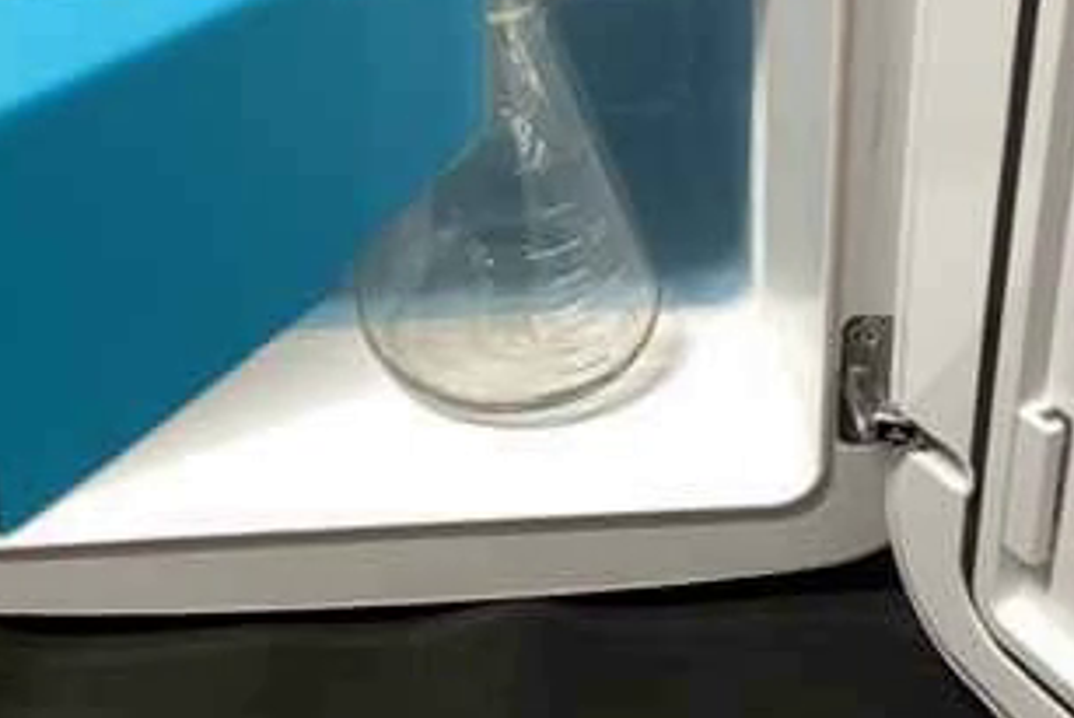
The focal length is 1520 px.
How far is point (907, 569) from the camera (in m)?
0.34
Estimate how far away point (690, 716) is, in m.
0.33
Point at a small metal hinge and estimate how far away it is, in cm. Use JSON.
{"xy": [872, 418], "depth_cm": 33.1}
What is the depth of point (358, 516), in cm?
36.3
